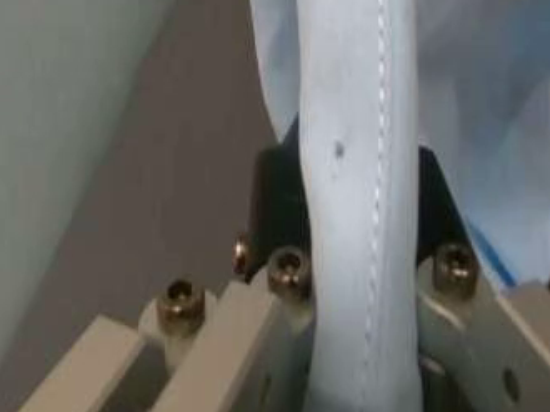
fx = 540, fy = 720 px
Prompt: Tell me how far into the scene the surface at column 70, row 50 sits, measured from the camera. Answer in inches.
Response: 23.6 in.

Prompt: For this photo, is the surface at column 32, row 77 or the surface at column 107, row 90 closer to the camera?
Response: The surface at column 32, row 77.

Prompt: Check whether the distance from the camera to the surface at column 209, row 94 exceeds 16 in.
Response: Yep.

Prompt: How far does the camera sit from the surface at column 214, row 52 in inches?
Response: 25.6 in.

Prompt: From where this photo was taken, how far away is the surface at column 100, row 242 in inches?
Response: 23.6 in.

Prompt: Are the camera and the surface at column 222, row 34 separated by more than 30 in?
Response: Nope.

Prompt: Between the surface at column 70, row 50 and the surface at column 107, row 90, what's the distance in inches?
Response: 2.5 in.

